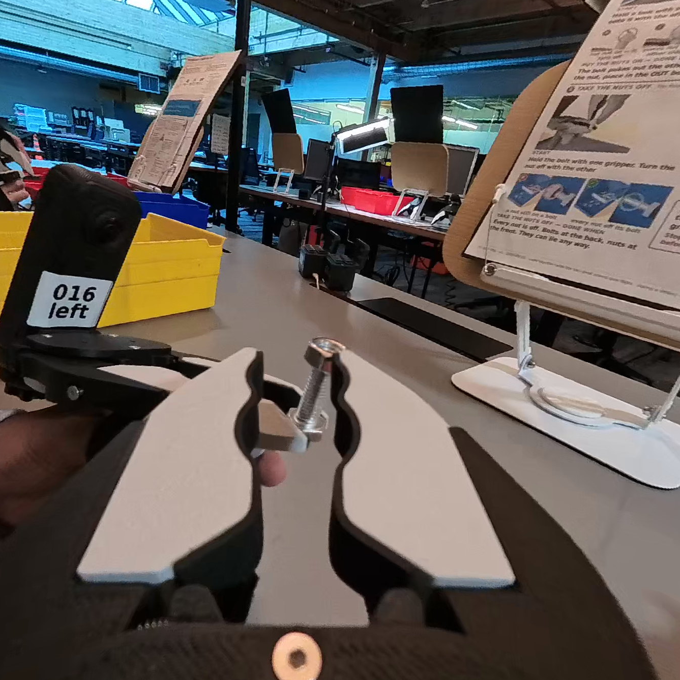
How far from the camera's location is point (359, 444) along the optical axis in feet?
0.293

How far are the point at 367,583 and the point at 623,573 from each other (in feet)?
0.964

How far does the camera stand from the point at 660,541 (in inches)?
12.22

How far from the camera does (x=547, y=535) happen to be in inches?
2.85

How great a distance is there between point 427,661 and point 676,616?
1.000 feet

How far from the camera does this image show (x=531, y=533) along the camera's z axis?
72 millimetres

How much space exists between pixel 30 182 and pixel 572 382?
1070mm

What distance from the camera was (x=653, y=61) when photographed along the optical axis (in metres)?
0.414

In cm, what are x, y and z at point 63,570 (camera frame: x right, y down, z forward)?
(-4.3, 3.6, 5.7)

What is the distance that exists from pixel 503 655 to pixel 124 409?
5.77 inches

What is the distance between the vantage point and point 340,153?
93.05 inches

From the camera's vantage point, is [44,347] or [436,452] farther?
[44,347]

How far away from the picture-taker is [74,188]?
18.4 cm

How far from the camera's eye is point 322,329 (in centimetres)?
60.2

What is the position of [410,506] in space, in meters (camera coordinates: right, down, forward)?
(0.013, 0.031, 0.075)

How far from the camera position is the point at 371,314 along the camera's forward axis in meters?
0.706

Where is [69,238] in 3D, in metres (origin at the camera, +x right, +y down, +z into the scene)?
(-0.132, -0.048, 0.192)

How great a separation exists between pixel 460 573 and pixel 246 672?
36mm

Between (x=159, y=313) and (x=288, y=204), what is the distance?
8.598 ft
